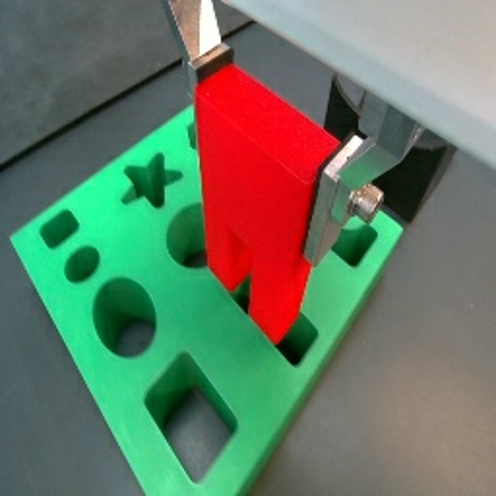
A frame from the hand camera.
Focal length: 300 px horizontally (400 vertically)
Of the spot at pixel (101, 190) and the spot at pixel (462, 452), the spot at pixel (101, 190) is higher.
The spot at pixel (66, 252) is 0.049 meters above the table.
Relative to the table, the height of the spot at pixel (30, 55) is 0.060 meters.
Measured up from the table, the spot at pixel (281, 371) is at 0.047 meters.
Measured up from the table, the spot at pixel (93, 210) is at 0.048 meters.
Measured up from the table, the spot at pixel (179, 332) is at 0.048 meters.
